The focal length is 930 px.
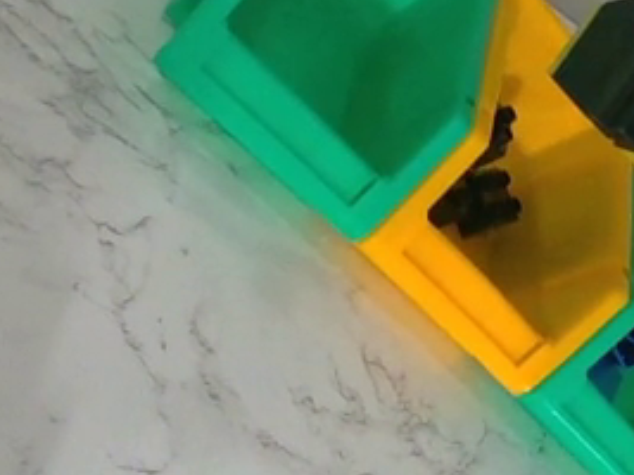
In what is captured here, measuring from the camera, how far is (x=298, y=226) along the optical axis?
43.4 centimetres

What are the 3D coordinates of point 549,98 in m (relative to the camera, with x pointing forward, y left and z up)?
(0.547, -0.124, 0.075)

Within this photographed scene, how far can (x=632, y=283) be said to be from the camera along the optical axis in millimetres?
470

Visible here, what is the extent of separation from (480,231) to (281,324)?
168 mm

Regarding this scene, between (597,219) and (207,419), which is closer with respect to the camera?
(207,419)

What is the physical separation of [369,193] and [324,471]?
118 millimetres

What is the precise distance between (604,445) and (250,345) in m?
0.210

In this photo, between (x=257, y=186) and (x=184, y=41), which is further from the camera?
(x=257, y=186)

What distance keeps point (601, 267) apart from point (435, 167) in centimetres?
12.1

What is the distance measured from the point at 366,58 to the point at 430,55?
2.19 inches

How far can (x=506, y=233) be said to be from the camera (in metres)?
0.547

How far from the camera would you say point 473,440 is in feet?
1.563

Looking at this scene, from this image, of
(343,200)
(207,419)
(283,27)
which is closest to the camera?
(207,419)

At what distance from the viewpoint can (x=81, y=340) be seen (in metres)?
0.322

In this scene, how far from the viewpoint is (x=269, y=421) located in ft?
1.237

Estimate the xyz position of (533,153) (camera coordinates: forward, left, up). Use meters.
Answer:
(0.572, -0.121, 0.047)

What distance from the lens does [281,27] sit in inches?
18.65

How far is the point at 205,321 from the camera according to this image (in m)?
0.370

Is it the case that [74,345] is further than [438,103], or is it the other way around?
[438,103]

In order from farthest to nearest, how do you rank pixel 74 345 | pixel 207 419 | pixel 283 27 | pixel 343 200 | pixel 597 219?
pixel 597 219, pixel 283 27, pixel 343 200, pixel 207 419, pixel 74 345

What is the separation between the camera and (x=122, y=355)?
1.092 feet

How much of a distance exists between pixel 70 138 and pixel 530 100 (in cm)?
29.2

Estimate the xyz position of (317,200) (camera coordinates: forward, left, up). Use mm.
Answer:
(404, 1, 15)
